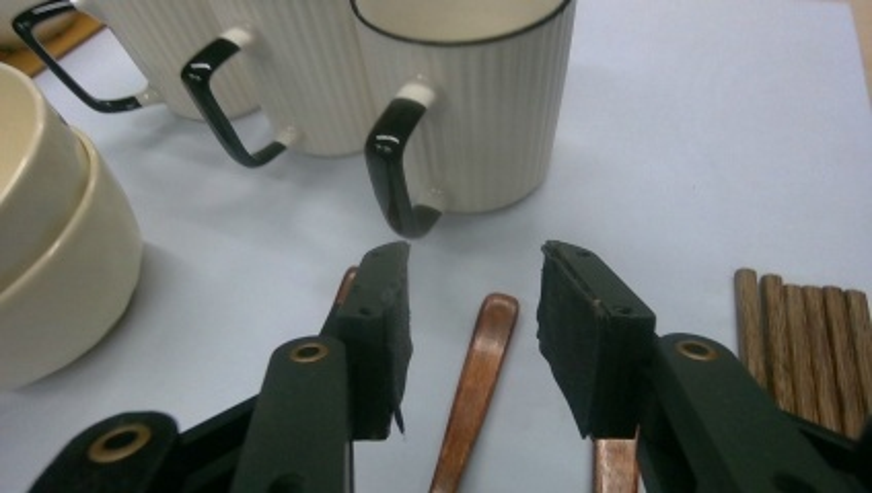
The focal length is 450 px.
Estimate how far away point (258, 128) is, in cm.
28.1
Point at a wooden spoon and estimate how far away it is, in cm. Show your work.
Location: (498, 313)
Edge pixels: (456, 389), (489, 400)
Apparent size = √((489 − 456)² + (400 − 389)²) = 35 px
Physical size ≈ 1.3 cm
Distance = focal length × physical size / apparent size = 450 × 1.3 / 35 = 16.7 cm
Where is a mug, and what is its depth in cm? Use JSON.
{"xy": [463, 56], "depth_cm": 14.7}
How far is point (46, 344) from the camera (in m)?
0.163
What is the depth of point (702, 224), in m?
0.210
